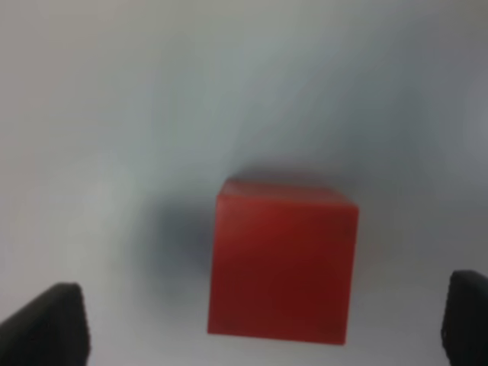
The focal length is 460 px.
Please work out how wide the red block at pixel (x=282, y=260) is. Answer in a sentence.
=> The true width of the red block at pixel (x=282, y=260) is 41 mm.
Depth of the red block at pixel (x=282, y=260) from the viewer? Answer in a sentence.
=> The camera sees the red block at pixel (x=282, y=260) at a depth of 132 mm.
